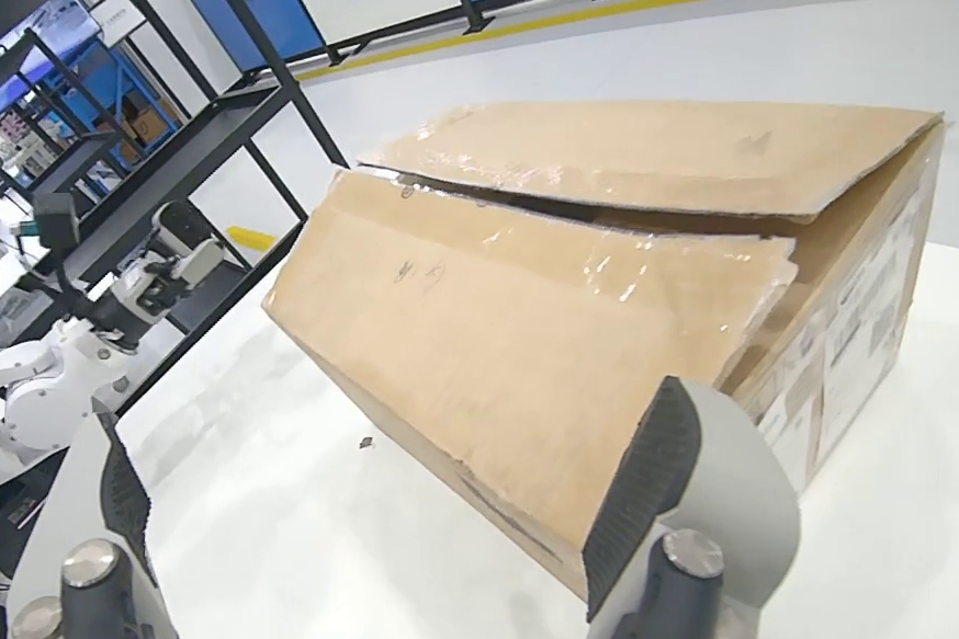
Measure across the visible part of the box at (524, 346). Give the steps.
Actual size ≈ 34.5 cm
Edge pixels: (299, 343), (896, 352)
Size in the image = √((896 − 299)² + (352 − 343)²) = 597 px
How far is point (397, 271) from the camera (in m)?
0.300
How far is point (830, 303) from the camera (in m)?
0.196
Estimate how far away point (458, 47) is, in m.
2.640
